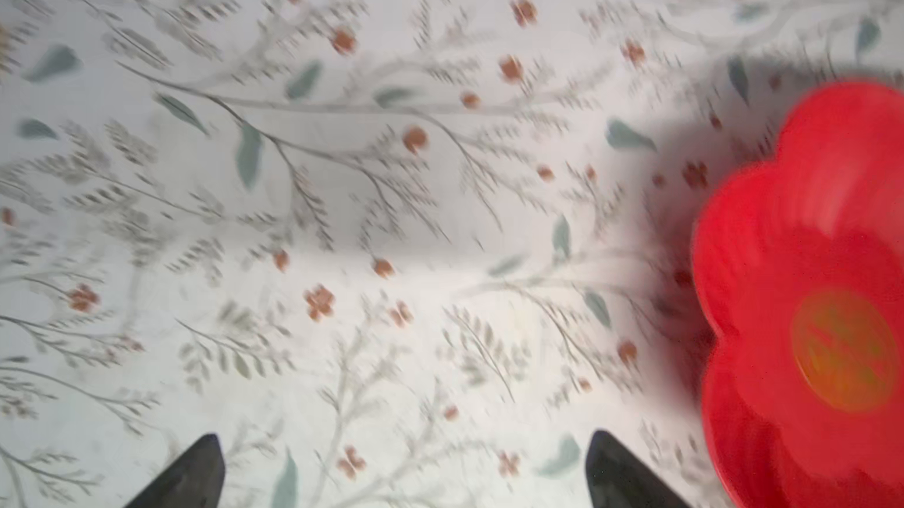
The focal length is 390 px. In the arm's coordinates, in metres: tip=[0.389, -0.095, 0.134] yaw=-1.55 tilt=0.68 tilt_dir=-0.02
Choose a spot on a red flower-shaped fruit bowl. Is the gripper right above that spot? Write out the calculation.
Red flower-shaped fruit bowl: pixel (826, 243)
Spot straight below the gripper: (390, 381)
Error right in the image ≈ 0.256 m
Error up in the image ≈ 0.070 m
Image right, in the arm's axes = (cos(yaw), sin(yaw)) = (cos(-1.55), sin(-1.55)) = (0.021, -1.000)
Image up, in the arm's axes = (-sin(yaw), cos(yaw)) = (1.000, 0.021)
Move = error right × image right + error up × image up = 0.256 × (0.021, -1.000) + 0.070 × (1.000, 0.021) = (0.075, -0.255) m
Goal = tip + move = (0.389, -0.095) + (0.075, -0.255) = (0.464, -0.350) m
Length of the move = √(0.075² + (-0.255)²) = 0.266 m
Lined up (within 0.02 m)? 0.266 ≥ 0.02, so no
